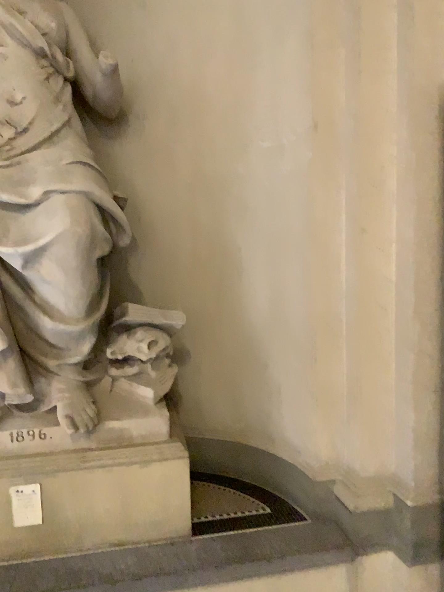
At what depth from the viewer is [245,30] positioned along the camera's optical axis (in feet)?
9.98

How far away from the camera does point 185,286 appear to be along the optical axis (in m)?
3.39

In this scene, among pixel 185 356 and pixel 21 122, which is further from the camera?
pixel 185 356

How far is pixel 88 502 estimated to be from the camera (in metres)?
2.49

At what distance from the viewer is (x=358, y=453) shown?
272 cm

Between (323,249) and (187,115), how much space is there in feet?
4.44

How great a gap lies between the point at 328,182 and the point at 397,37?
760mm

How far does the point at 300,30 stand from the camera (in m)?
2.65

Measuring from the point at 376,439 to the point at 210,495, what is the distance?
3.62ft

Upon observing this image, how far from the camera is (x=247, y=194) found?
3129 millimetres

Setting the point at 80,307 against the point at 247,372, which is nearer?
the point at 80,307

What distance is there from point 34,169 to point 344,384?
6.46 feet

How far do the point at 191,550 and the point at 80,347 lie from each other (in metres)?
1.16

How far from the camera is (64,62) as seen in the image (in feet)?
9.33

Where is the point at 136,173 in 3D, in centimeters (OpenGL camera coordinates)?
(-60, 83, -340)

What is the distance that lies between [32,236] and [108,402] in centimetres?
99

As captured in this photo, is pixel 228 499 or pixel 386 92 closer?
pixel 386 92

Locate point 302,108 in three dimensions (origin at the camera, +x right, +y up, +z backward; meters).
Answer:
(0.43, 1.00, -2.65)

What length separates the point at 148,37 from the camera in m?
3.30

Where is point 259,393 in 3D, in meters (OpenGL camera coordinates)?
(0.23, -0.64, -3.18)

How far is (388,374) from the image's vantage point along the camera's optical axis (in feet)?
8.34

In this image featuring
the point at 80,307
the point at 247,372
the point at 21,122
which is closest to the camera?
the point at 80,307

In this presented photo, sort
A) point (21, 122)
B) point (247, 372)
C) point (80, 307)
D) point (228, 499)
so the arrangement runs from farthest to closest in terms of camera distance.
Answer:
point (247, 372) > point (228, 499) > point (21, 122) > point (80, 307)
